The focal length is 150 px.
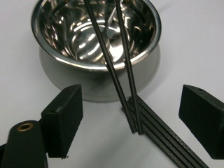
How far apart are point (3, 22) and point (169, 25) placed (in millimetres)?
245

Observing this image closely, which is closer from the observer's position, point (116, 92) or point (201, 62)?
point (116, 92)

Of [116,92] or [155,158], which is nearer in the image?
[155,158]

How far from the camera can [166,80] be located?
7.66 inches

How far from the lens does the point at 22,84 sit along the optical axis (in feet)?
0.586

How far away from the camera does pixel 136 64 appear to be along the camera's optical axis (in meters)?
0.196

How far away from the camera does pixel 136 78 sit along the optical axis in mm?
187

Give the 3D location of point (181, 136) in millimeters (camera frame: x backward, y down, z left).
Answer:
(-165, 58, -77)

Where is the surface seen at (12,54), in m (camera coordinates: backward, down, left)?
(-0.196, -0.038, 0.126)

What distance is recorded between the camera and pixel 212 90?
0.193 m

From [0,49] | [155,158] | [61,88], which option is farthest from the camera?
[0,49]

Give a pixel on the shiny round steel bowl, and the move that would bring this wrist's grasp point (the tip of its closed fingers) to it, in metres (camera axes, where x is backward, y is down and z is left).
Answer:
(84,40), offset (-0.086, -0.063, 0.049)

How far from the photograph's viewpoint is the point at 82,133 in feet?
0.522

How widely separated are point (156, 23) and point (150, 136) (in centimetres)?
12.3

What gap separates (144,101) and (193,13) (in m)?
0.195

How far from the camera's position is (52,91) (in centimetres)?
17.7

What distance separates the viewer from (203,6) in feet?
0.884

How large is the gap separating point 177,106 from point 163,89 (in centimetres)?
2.6
